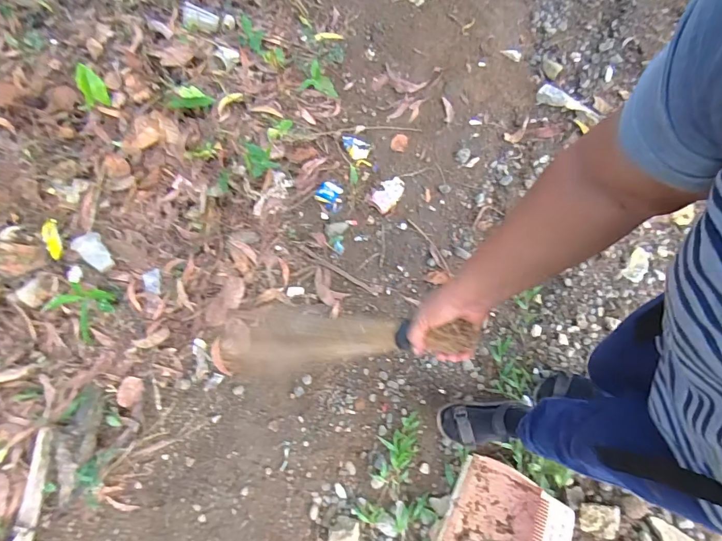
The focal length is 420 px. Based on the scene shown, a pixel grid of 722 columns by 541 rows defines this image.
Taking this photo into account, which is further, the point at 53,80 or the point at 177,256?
the point at 53,80

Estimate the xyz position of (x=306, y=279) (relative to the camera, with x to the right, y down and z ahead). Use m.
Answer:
(-0.163, 0.028, 1.263)

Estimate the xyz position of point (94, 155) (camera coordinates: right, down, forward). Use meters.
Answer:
(-0.854, -0.369, 1.374)

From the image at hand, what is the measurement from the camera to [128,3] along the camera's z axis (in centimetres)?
157.0

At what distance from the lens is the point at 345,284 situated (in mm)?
1249

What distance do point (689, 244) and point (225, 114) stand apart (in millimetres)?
1427

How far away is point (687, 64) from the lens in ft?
0.65

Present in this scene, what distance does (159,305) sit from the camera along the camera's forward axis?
1.21m

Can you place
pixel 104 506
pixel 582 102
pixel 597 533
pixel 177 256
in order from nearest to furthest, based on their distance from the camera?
pixel 597 533
pixel 104 506
pixel 177 256
pixel 582 102

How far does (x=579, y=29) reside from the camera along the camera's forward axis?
154.2 centimetres

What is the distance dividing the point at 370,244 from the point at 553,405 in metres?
0.69

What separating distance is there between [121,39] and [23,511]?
1.45 m

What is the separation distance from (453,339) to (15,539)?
1.20m

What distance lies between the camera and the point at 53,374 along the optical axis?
3.841 feet

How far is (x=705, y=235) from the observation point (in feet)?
0.72

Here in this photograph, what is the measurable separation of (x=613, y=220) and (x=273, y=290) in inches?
40.13

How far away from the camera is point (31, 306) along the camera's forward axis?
1246mm

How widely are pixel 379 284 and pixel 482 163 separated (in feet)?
1.79

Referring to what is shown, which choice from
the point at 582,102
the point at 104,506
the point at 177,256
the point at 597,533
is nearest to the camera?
the point at 597,533

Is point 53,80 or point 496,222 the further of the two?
point 53,80

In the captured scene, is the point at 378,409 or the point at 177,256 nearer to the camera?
the point at 378,409

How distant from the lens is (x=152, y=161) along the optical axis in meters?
1.35

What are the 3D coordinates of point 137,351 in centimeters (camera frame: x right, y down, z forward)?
(-61.5, 22.5, 117.8)
